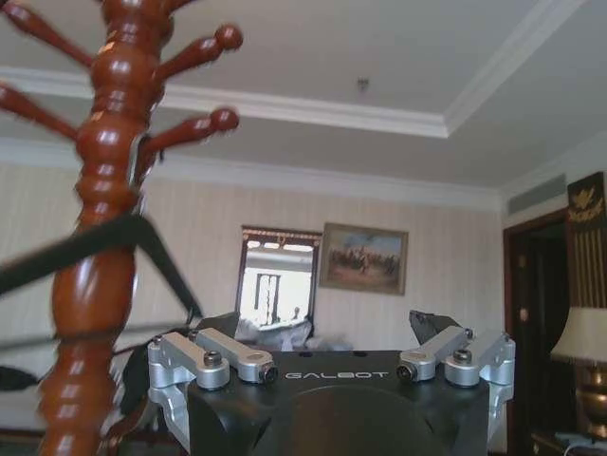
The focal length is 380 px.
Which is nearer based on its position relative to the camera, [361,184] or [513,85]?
[513,85]

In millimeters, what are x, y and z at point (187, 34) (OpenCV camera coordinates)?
(-656, -1099, 2067)

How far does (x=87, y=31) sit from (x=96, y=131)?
223.7cm

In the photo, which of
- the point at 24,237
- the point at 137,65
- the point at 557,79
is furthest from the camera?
the point at 24,237

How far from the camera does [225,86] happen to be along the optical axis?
100.52 inches

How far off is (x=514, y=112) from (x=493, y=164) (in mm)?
879

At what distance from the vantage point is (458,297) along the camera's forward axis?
3531mm

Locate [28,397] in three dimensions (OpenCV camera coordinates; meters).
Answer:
(-1.978, 1.180, 2.656)

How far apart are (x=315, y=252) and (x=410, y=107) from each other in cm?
149.6

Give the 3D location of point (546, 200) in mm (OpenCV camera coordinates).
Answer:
(2003, -262, 3083)

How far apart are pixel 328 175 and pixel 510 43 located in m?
1.98

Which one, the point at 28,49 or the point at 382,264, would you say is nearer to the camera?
the point at 28,49

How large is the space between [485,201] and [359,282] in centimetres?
153.1

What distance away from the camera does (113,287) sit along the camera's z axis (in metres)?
0.39

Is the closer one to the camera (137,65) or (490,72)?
(137,65)

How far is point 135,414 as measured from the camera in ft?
7.97

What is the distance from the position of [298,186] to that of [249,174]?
48.2cm

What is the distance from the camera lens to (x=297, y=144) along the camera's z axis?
3.10m

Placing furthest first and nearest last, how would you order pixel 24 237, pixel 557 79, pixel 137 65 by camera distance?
pixel 24 237 > pixel 557 79 > pixel 137 65

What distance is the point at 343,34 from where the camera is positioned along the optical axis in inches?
77.97

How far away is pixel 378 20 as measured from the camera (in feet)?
6.12

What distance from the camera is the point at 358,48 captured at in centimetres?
208.1

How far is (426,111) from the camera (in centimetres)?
268.7
